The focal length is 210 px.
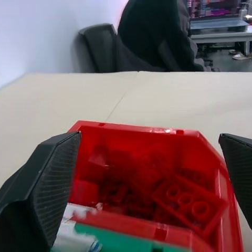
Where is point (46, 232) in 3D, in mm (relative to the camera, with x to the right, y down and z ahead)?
(-25, 34, 66)

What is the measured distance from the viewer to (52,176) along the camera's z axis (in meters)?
0.07

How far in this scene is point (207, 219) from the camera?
0.541 ft

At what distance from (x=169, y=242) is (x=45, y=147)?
9.8cm

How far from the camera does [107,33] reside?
974 mm

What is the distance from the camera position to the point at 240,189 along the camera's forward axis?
0.08 m

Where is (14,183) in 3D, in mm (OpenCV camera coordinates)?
(-33, 17, 62)

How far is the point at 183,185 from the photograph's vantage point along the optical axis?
7.85 inches

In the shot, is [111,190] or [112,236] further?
[111,190]

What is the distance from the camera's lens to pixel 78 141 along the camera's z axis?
0.331ft

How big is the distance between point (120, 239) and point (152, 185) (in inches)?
3.45

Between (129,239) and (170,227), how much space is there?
1.06 inches

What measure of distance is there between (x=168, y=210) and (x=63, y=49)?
31.16 inches

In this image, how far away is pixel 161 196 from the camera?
7.92 inches

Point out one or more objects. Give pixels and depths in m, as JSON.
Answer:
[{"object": "dark chair", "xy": [102, 47], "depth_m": 0.968}]

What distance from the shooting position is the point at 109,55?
3.311ft

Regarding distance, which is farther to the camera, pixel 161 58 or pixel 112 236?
pixel 161 58
